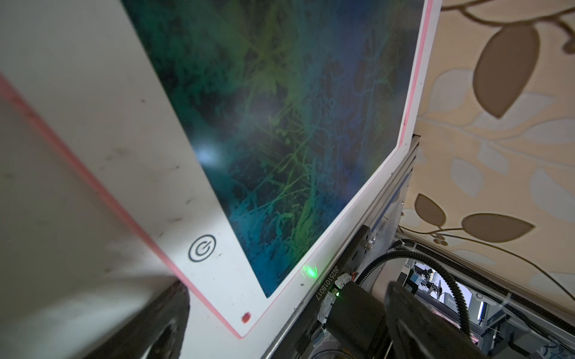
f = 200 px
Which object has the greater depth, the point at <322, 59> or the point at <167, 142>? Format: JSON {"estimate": "point at <322, 59>"}
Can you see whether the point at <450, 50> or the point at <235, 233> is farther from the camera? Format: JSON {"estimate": "point at <450, 50>"}
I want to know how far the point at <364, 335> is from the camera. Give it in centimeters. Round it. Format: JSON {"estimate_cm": 21}
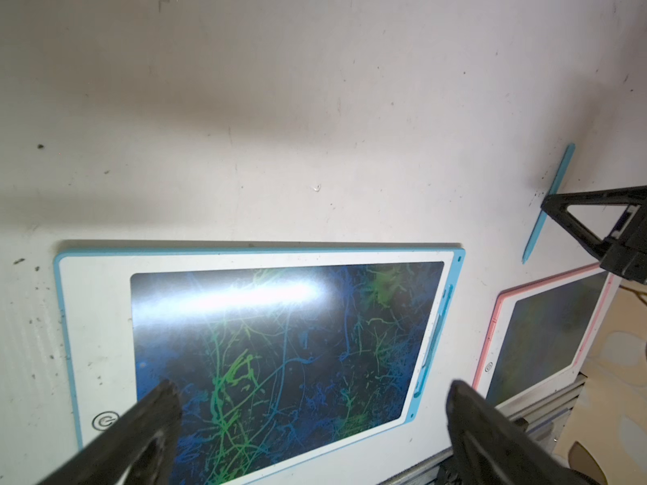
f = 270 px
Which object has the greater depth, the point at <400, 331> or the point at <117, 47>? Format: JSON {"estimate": "point at <400, 331>"}
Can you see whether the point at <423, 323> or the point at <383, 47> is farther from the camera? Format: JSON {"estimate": "point at <423, 323>"}
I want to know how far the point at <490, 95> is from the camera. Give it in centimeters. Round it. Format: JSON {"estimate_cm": 22}
